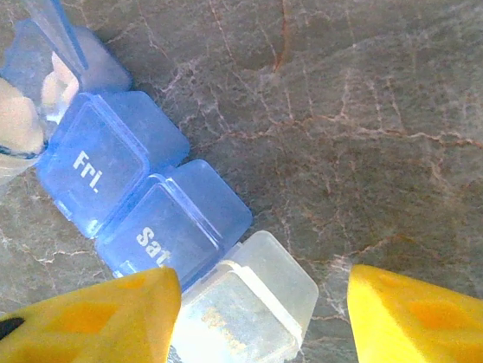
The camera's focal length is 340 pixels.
Does aligning the hand with the pill box @ (145, 200) involve moving right? Return a boolean.
false
Please estimate how far the pill box @ (145, 200) lies ahead of the gripper tips along its pointing axis. Use a full sentence.
Along where the gripper points, the separation between its tips and the pill box @ (145, 200) is 6 mm.
